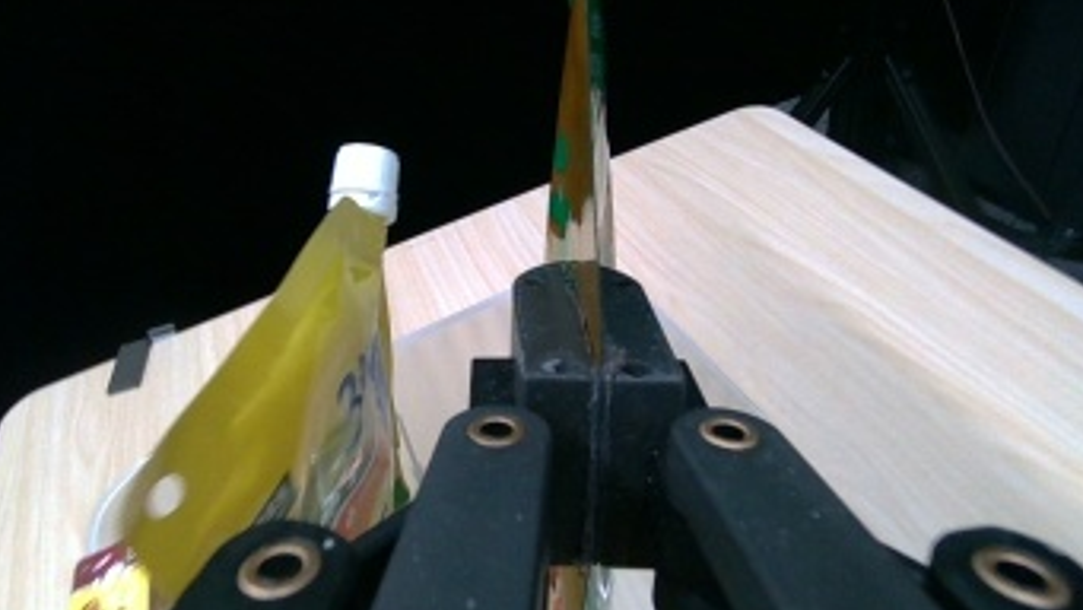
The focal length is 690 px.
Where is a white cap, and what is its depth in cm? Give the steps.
Position in the image: (363, 179)
Endpoints: (331, 176), (397, 187)
Size in pixels = sqrt((397 - 331)^2 + (187 - 176)^2) = 67 px
Physical size ≈ 2.0 cm
Depth = focal length * physical size / size in pixels = 690 * 2.0 / 67 = 20.6 cm
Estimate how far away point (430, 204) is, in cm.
103.7
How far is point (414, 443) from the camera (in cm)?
32.1
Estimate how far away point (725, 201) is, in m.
0.473
